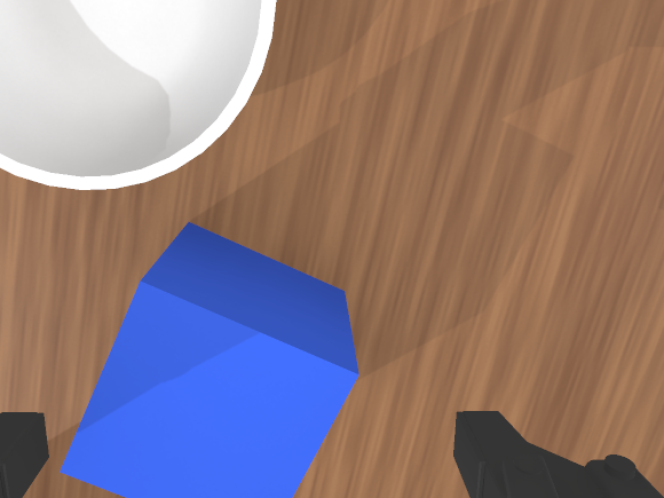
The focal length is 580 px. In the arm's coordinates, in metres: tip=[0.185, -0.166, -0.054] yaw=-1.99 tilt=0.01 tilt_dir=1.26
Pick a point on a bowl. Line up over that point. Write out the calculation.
Bowl: at (78, 53)
Going straight down, the gripper lands at: (253, 424)
Gap right in the image ≈ -0.045 m
Gap up in the image ≈ 0.074 m
Image right, in the arm's axes = (cos(yaw), sin(yaw)) = (cos(-1.99), sin(-1.99)) = (-0.407, -0.913)
Image up, in the arm's axes = (-sin(yaw), cos(yaw)) = (0.913, -0.407)
Move = gap right × image right + gap up × image up = -0.045 × (-0.407, -0.913) + 0.074 × (0.913, -0.407) = (0.086, 0.011) m
New position = tip + move = (0.185, -0.166) + (0.086, 0.011) = (0.271, -0.155) m
Distance to move = √(0.086² + 0.011²) = 0.087 m
Lined up to begin with (within 0.02 m)? 0.087 ≥ 0.02, so no
